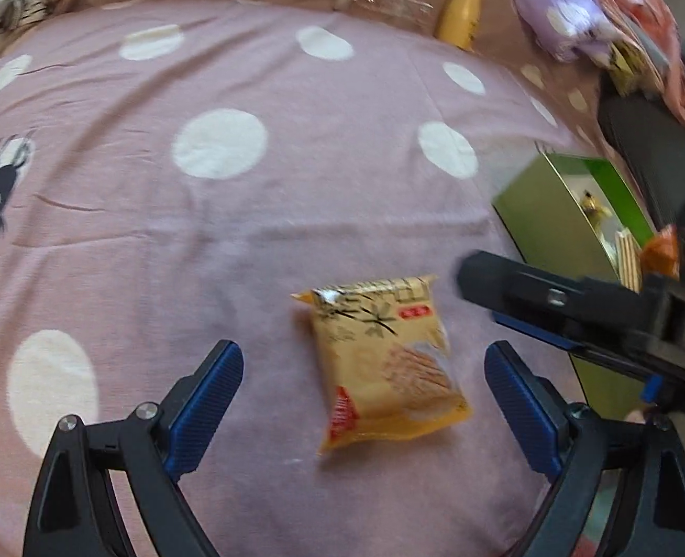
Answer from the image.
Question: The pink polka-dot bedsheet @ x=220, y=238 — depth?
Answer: approximately 6.6 in

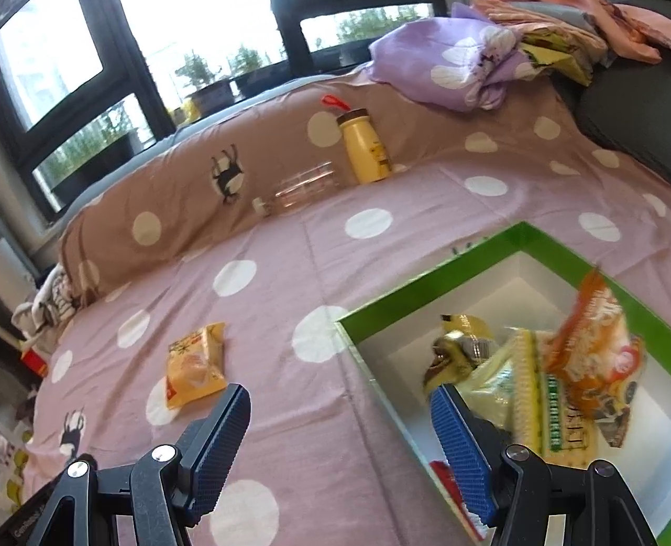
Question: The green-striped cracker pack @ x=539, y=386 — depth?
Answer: approximately 5.9 in

